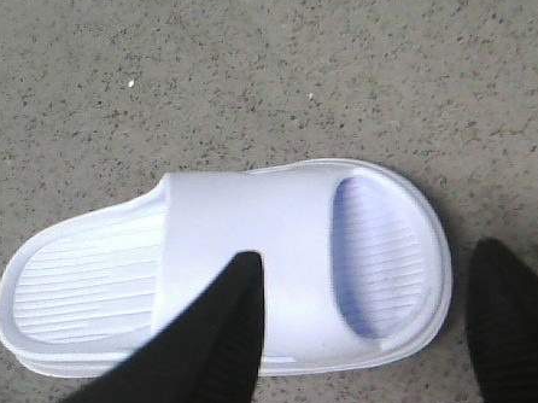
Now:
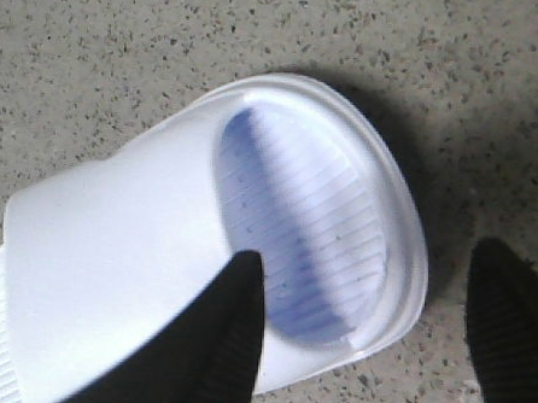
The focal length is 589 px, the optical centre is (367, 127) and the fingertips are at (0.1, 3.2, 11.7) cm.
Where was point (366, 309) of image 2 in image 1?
[396, 327]
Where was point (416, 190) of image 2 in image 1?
[454, 260]
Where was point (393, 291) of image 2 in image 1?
[423, 317]
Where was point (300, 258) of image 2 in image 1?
[355, 284]
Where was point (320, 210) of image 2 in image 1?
[377, 258]
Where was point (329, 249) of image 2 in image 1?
[377, 284]
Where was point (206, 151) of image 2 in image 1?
[325, 193]
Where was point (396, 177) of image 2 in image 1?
[444, 249]
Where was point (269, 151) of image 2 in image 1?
[354, 209]
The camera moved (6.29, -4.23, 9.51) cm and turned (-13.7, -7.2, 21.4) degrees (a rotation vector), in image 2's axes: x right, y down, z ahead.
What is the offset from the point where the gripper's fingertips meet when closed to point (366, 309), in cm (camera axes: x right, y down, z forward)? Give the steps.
In image 1: (396, 327)
Lens distortion: small
Corrected for the turn = (396, 327) rotated by (13.7, 7.2, -21.4) degrees = (511, 148)
Disparity in y = 148 - 309 = -161 px
Pixels from centre = 148 - 127 = 21 px
Depth = (focal length × move down - pixels from centre × move ahead) / disparity = (589 × (-4.23) - 21 × 9.51) / (-161) = (-2491.47 - 199.71) / (-161) = -2691.18 / (-161) = 16.7 cm
Right of the camera = (x - centre x) × depth / focal length = (366 - 367) × 16.7 / 589 = 0.0 cm
Down from the camera = (y - centre y) × depth / focal length = (309 - 127) × 16.7 / 589 = 5.2 cm
Offset = (right, down, depth) - fingertips = (0.0, 5.2, 16.7) - (0.1, 3.2, 11.7) = (-0.1, 2.0, 5.0) cm
Between the fingers? no
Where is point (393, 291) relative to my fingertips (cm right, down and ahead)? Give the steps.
In image 1: (423, 317)
Lens distortion: small
Corrected for the turn = (423, 317) rotated by (13.7, 7.2, -21.4) degrees = (533, 130)
Disparity in y = 130 - 291 = -161 px
Pixels from centre = 130 - 127 = 3 px
Depth = (focal length × move down - pixels from centre × move ahead) / disparity = (589 × (-4.23) - 3 × 9.51) / (-161) = (-2491.47 - 28.53) / (-161) = -2520 / (-161) = 15.7 cm
Right of the camera = (x - centre x) × depth / focal length = (393 - 367) × 15.7 / 589 = 0.7 cm
Down from the camera = (y - centre y) × depth / focal length = (291 - 127) × 15.7 / 589 = 4.4 cm
Offset = (right, down, depth) - fingertips = (0.7, 4.4, 15.7) - (0.1, 3.2, 11.7) = (0.6, 1.2, 4.0) cm
Between the fingers? no
